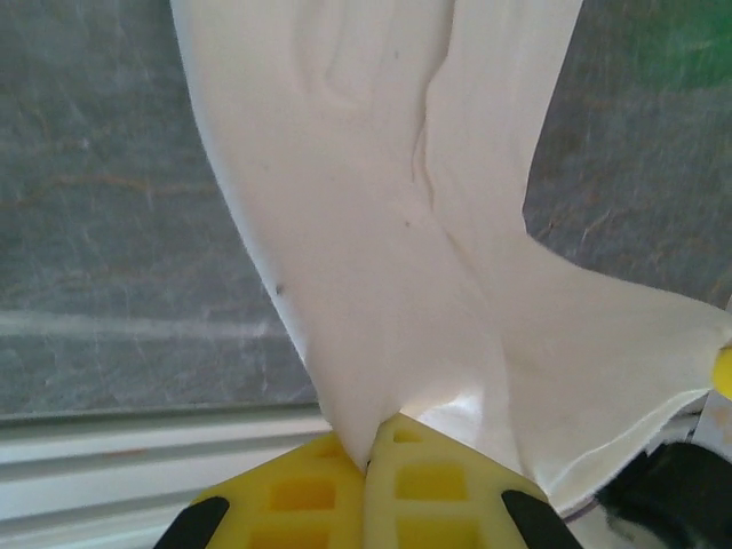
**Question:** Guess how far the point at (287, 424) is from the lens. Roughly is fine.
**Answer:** The depth is 27 cm.

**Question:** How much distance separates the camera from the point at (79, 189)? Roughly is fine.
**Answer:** Approximately 19 cm.

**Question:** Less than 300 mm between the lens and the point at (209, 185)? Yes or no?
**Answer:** yes

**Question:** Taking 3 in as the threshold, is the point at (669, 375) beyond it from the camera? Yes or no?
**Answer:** yes

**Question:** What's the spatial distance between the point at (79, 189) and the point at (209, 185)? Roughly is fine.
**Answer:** It comes to 5 cm.

